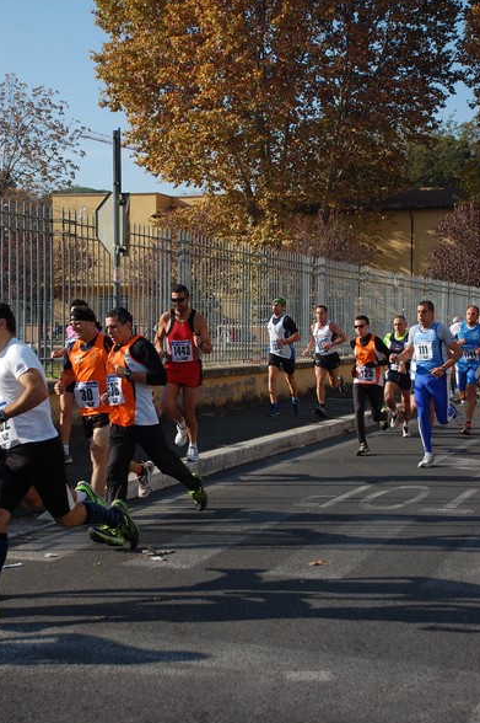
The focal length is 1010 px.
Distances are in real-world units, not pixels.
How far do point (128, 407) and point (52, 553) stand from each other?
1.30m

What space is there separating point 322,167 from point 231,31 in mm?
6755

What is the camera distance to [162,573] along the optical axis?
640 cm

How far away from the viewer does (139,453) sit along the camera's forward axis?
11725 millimetres

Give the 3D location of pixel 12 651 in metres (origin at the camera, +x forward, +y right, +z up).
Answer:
(4.83, -1.09, -1.39)

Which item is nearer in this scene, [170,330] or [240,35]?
[170,330]

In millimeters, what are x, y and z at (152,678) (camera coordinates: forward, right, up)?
(4432, -384, -1394)

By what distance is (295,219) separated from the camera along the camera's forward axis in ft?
133

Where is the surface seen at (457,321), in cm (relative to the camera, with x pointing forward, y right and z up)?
(1786, 386, 71)

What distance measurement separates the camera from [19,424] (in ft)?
18.7

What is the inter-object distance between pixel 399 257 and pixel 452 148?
844 inches

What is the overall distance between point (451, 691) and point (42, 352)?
27.3 ft

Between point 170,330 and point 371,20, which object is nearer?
point 170,330

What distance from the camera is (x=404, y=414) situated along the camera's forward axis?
593 inches

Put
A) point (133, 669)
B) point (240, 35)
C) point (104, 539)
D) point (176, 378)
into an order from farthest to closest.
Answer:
point (240, 35) > point (176, 378) > point (104, 539) > point (133, 669)

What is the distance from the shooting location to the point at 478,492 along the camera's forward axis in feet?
31.3

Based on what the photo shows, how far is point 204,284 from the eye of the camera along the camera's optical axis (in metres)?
16.2

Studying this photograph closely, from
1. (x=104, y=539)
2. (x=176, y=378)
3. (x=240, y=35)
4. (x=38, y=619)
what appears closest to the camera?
(x=38, y=619)

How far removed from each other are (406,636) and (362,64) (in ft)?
101

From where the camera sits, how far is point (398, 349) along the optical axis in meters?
14.5

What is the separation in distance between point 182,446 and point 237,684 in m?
7.82

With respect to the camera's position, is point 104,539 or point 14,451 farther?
point 104,539

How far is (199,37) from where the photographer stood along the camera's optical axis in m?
32.6
